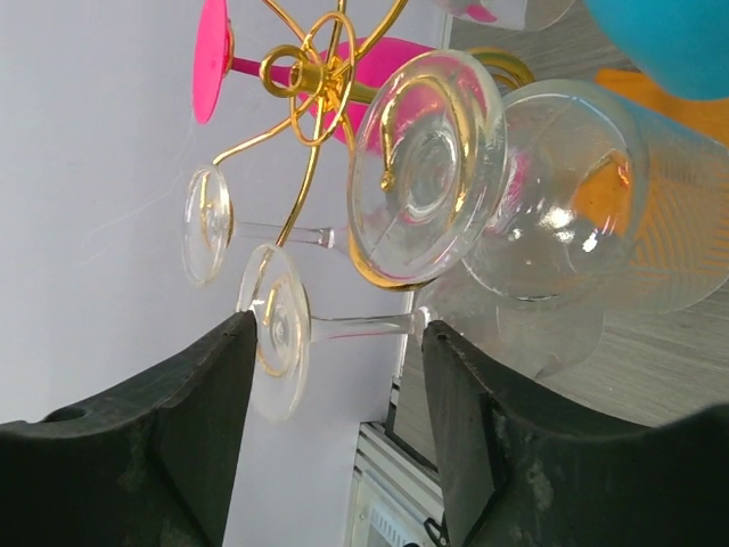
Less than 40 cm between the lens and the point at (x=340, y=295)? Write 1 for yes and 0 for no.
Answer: 0
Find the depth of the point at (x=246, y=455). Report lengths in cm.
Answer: Around 68.2 cm.
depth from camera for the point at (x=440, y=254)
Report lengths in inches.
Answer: Around 4.5 in.
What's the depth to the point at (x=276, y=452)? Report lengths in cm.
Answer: Around 70.5 cm.
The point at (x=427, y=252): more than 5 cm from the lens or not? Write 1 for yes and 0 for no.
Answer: 1
